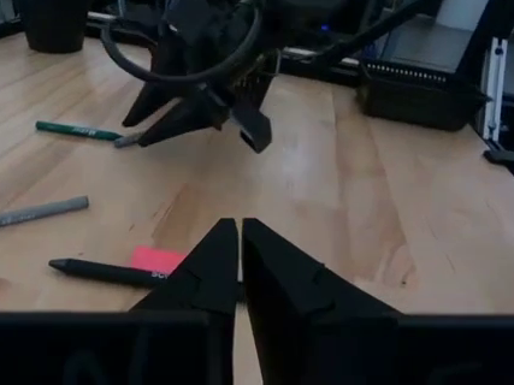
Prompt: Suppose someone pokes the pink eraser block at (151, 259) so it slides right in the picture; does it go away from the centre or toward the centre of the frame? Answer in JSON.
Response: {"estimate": "toward the centre"}

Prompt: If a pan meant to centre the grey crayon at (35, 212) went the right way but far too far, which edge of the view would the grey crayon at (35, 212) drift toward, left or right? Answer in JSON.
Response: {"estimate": "right"}

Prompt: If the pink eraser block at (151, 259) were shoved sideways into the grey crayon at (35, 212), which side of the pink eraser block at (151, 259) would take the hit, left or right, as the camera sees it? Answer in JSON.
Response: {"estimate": "left"}

